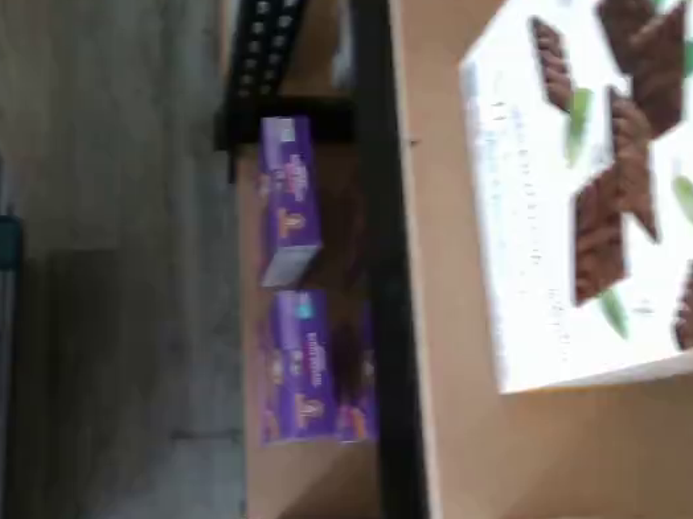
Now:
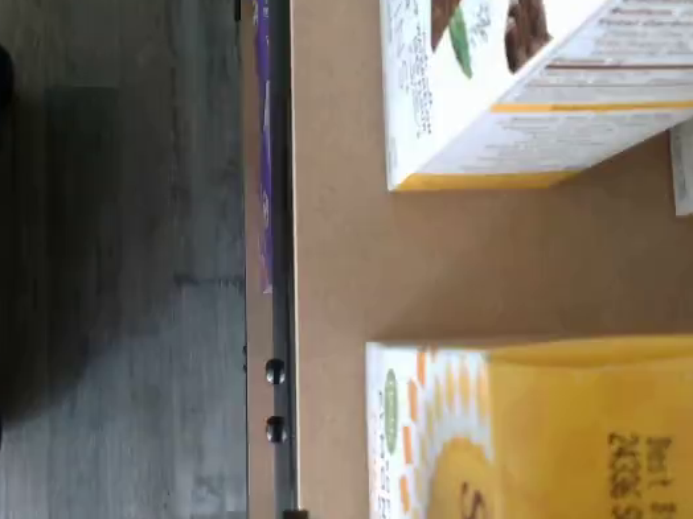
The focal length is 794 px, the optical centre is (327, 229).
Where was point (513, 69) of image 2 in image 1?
[680, 348]
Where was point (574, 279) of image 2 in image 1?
[652, 464]
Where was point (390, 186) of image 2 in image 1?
[502, 389]
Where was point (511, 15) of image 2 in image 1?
[678, 315]
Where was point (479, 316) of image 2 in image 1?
[583, 499]
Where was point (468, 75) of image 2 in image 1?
[623, 337]
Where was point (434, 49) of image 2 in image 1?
[576, 306]
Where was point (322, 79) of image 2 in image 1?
[443, 304]
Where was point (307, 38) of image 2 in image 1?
[429, 272]
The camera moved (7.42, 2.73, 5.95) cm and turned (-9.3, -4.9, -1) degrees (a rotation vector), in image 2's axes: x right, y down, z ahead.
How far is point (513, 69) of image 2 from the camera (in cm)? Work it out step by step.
Same point in image 1: (680, 348)
Lens distortion: small
Without the rotation = (680, 348) rotated by (9.3, 4.9, 1) degrees = (759, 227)
Disparity in x = 759 − 513 = 246 px
Pixels from centre = 759 − 327 = 432 px
Depth = (focal length × move right − pixels from centre × move ahead) ÷ disparity = (794 × 7.42 − 432 × 5.95) ÷ 246 = (5891.48 − 2570.4) ÷ 246 = 3321.08 ÷ 246 = 13.5 cm
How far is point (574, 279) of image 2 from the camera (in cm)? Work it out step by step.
Same point in image 1: (652, 464)
Lens distortion: small
Without the rotation = (652, 464) rotated by (9.3, 4.9, 1) degrees = (718, 342)
Disparity in x = 718 − 574 = 144 px
Pixels from centre = 718 − 327 = 391 px
Depth = (focal length × move right − pixels from centre × move ahead) ÷ disparity = (794 × 7.42 − 391 × 5.95) ÷ 144 = (5891.48 − 2326.45) ÷ 144 = 3565.03 ÷ 144 = 24.8 cm
